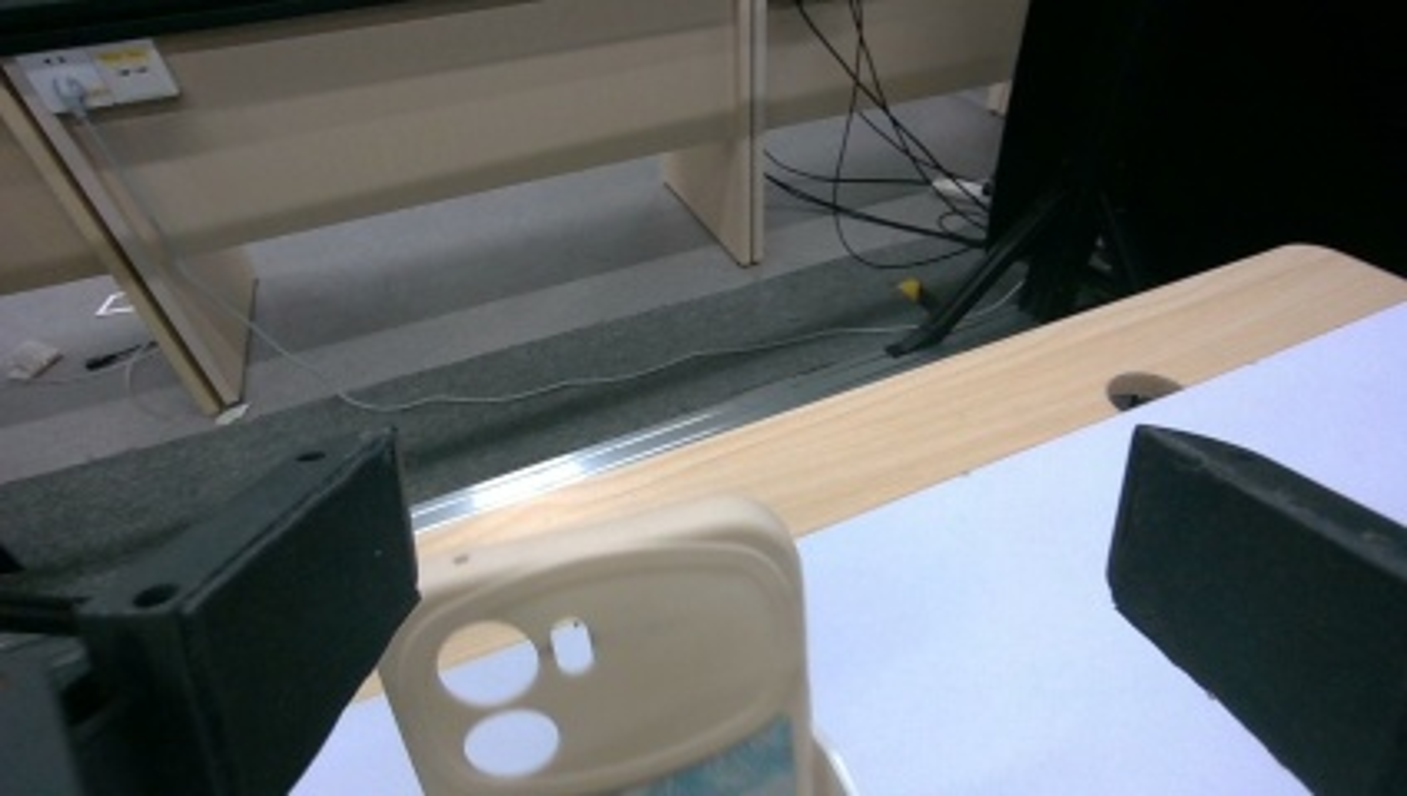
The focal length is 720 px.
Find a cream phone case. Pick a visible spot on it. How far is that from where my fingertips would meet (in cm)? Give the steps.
Where the fingertips would meet: at (763, 446), depth: about 11.4 cm
Cream phone case: at (615, 655), depth: about 13.9 cm
Forward = object depth - fingertip depth = 13.9 - 11.4 = 2.5 cm
Right of the fingertips: about -2.6 cm
Down from the fingertips: about 4.2 cm
Total distance = sqrt(forward^2 + right^2 + down^2) = sqrt(2.5^2 + (-2.6)^2 + 4.2^2) = 5.5 cm
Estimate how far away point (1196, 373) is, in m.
0.440
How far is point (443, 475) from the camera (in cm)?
134.4
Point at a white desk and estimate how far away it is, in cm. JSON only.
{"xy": [1063, 661], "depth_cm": 28.7}
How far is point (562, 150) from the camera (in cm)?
149.7
